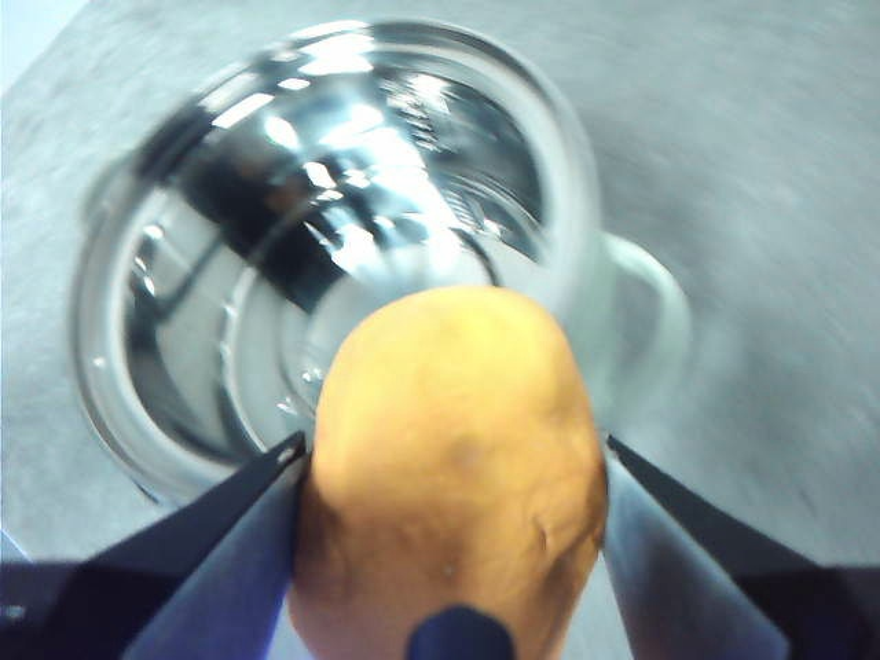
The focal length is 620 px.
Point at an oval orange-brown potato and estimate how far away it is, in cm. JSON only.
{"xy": [454, 491], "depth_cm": 9.8}
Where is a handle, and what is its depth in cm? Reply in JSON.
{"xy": [657, 365], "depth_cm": 34.0}
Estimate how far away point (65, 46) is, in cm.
65.5
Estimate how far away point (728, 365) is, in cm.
32.9
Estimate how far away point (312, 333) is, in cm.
36.6
